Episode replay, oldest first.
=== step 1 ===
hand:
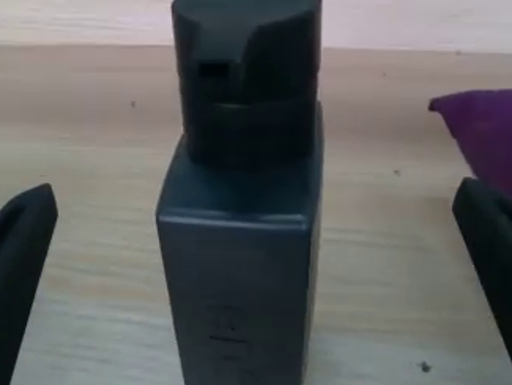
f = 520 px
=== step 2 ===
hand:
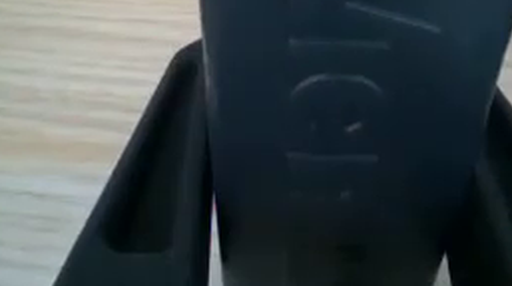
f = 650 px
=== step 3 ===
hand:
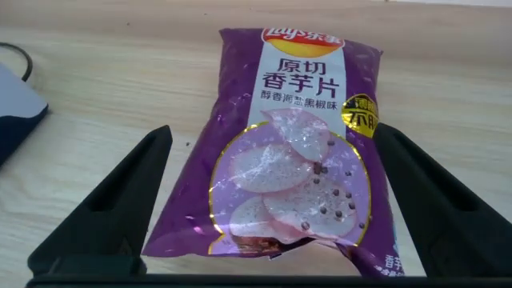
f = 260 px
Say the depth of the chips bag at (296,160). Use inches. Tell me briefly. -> I'd estimate 6.2 inches.
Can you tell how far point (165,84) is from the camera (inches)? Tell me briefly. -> Roughly 12.3 inches.
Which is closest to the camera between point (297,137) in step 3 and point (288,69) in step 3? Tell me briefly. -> Point (297,137) in step 3.
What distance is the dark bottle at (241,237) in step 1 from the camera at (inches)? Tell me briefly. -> I'd estimate 4.0 inches.
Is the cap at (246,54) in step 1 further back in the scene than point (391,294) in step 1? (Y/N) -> N
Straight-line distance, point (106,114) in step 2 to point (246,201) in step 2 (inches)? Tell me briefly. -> Estimated: 4.2 inches.
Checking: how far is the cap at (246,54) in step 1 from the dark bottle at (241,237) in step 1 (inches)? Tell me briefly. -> Around 1.4 inches.
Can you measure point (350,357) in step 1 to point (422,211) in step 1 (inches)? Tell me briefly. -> I'd say 4.0 inches.
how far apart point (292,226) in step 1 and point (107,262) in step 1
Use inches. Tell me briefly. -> About 6.3 inches.
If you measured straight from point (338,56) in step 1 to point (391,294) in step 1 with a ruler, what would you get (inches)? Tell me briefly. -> Around 9.8 inches, point to point.
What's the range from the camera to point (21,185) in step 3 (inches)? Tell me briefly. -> I'd estimate 9.5 inches.
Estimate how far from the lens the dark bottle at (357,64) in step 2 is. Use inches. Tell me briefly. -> Estimated at 2.9 inches.
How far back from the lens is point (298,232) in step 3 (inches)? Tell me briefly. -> Maybe 5.6 inches.
